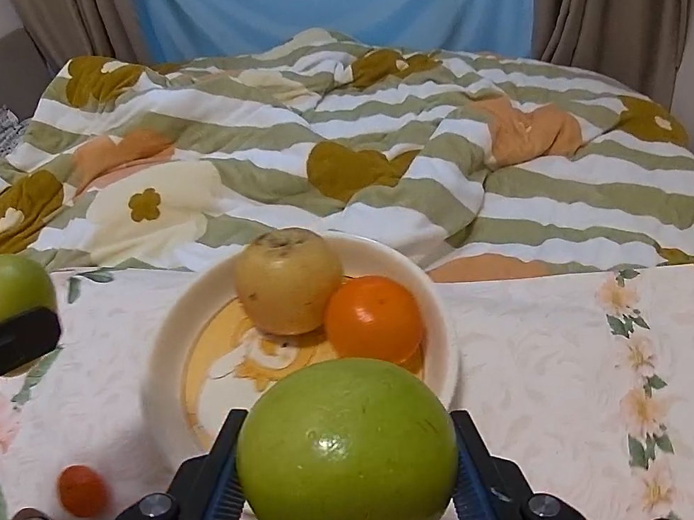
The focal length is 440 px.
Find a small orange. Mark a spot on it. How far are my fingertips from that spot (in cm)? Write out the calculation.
Where the fingertips would meet: pixel (350, 432), depth: about 12.9 cm
Small orange: pixel (371, 318), depth: about 24.7 cm
Forward = object depth - fingertip depth = 24.7 - 12.9 = 11.8 cm
Right of the fingertips: about 1.3 cm
Down from the fingertips: about -3.3 cm
Distance = sqrt(forward^2 + right^2 + down^2) = sqrt(11.8^2 + 1.3^2 + (-3.3)^2) = 12.3 cm
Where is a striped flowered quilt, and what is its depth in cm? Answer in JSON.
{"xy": [485, 166], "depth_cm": 67.4}
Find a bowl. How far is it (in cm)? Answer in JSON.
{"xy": [206, 312], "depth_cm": 31.1}
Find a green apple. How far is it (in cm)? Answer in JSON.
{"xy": [347, 449], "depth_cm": 8.4}
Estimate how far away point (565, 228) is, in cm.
58.2
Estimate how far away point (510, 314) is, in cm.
30.1
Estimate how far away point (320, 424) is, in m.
0.09
